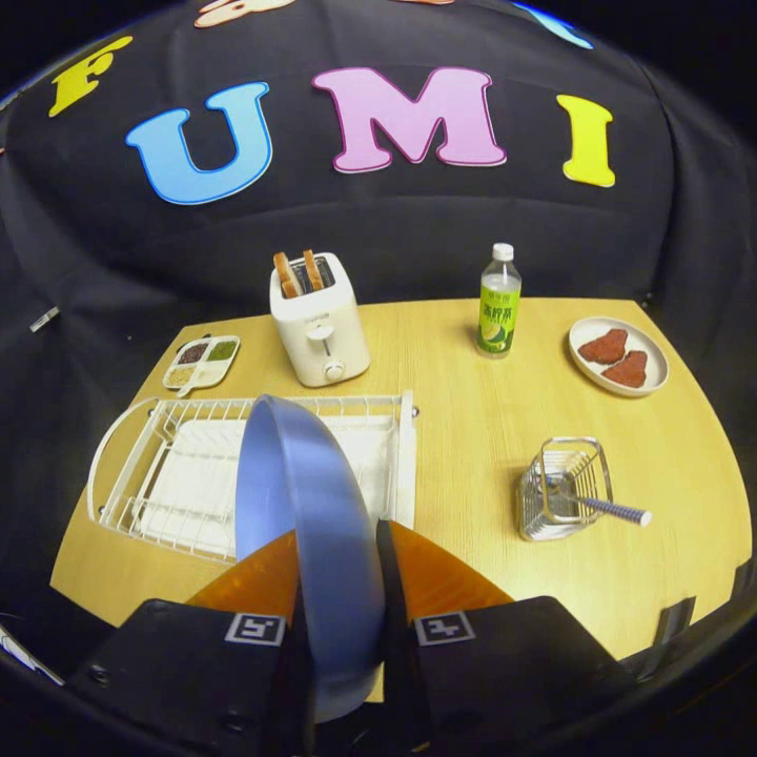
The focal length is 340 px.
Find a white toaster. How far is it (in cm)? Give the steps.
Position in the image: (315, 316)
Opposite edges: (280, 333), (356, 307)
Apparent size = √((356 - 280)² + (333 - 307)²) = 80 px
Actual size ≈ 11.4 cm
Depth = focal length · actual size / apparent size = 340 · 11.4 / 80 = 48.5 cm
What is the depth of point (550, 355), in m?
0.52
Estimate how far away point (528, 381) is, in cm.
49.1
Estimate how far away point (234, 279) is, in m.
0.73
